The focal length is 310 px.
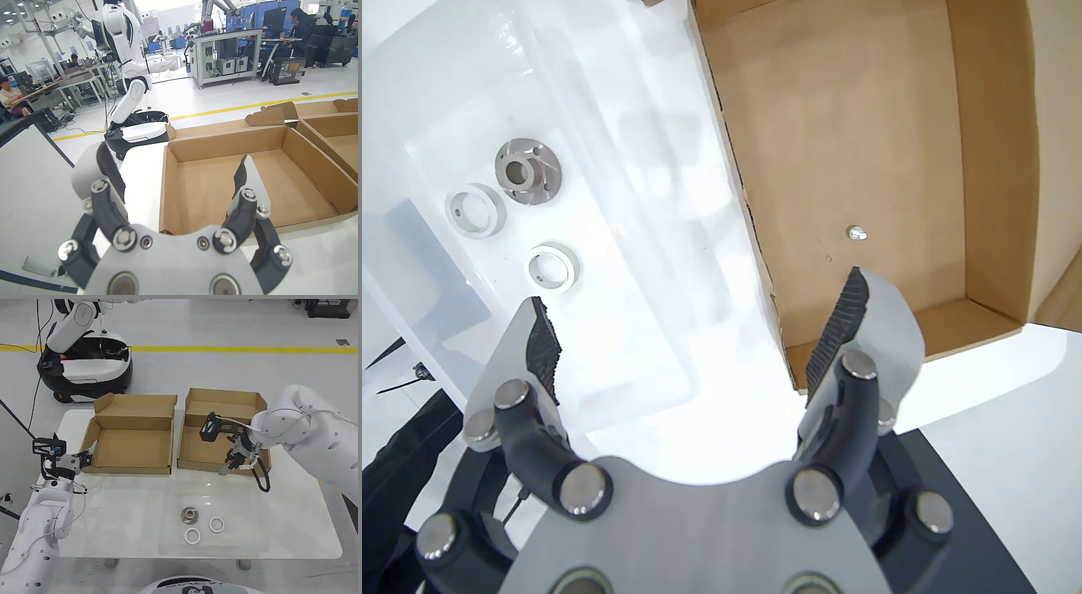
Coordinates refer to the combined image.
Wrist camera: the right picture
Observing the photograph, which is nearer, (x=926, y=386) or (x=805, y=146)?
(x=805, y=146)

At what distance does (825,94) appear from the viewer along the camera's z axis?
24.4 cm

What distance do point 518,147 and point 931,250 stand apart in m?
0.39

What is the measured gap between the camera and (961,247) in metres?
0.30

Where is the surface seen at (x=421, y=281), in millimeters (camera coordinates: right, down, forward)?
(-309, -16, 288)

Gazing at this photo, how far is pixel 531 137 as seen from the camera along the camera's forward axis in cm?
24.4

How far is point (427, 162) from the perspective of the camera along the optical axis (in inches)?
9.67

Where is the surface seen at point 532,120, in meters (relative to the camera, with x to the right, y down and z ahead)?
(-0.161, -0.149, 0.239)

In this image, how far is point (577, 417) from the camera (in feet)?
0.89

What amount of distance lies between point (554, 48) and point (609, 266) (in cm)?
18.6

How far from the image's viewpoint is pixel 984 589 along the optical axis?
605 millimetres

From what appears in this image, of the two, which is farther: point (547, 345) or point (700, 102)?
point (700, 102)

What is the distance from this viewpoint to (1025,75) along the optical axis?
19.3 centimetres

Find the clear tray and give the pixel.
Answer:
(468, 50)

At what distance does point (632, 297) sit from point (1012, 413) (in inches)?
71.41

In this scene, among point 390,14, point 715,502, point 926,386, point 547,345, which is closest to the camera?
point 715,502

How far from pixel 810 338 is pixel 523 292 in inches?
11.91

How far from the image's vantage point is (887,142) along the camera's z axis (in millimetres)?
262
